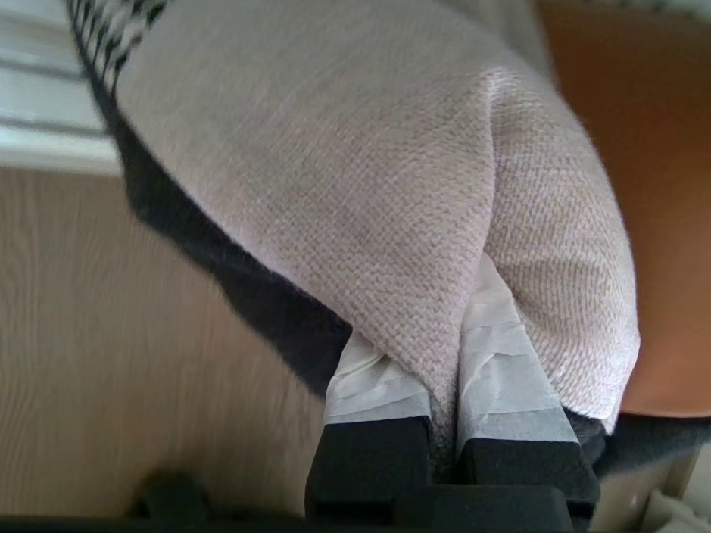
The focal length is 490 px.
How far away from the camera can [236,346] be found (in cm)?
62.1

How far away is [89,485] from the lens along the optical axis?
0.557 meters

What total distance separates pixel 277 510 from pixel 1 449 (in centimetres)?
37.5

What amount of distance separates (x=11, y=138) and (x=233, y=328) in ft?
1.000

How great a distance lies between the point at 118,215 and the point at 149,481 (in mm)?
324

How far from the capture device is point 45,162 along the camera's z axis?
40.5 cm

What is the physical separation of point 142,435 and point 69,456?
0.073m

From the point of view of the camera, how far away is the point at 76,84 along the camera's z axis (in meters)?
0.400

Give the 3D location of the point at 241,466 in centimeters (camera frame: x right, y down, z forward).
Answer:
(-15.4, 27.2, 67.4)

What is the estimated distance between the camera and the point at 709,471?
1875mm

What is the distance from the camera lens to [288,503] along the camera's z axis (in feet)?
2.440

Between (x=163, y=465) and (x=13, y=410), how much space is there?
18.1cm

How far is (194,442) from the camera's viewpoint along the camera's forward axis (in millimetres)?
622

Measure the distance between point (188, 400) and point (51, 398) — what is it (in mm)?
143

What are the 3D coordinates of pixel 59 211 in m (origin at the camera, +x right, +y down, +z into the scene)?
(-0.274, -0.051, 0.473)

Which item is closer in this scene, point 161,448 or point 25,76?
point 25,76

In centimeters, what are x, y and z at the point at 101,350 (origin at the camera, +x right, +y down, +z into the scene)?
(-26.4, 8.8, 52.7)

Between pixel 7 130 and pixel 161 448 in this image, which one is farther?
pixel 161 448

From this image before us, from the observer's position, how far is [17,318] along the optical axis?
18.70 inches

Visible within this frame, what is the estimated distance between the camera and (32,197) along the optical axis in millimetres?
457
